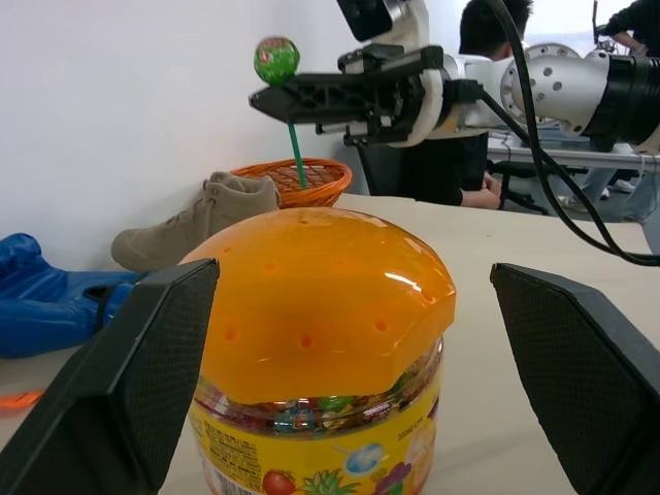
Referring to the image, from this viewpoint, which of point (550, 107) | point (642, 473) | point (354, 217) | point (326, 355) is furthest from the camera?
point (550, 107)

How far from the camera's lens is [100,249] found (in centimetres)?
60.9

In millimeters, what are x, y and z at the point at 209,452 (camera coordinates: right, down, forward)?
(-51, 86, 170)

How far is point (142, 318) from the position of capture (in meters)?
0.067

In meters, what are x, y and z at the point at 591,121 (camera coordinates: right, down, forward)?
(0.182, -0.089, 0.281)

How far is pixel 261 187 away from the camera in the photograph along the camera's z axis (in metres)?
0.606

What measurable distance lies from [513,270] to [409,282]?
66mm

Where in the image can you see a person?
(495,31)

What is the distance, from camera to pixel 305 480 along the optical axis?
16.0 centimetres

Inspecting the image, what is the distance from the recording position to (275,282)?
0.506 ft

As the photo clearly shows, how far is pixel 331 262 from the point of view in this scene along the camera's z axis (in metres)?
0.162

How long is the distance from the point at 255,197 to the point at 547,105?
0.400 m

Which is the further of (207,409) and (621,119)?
(621,119)

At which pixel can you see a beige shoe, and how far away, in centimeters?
[197,221], 60.4 centimeters

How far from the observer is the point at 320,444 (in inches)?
5.98

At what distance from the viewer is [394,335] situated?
0.469 ft

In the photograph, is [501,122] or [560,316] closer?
[560,316]

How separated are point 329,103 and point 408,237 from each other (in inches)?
4.04

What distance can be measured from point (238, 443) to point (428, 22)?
25.7 centimetres
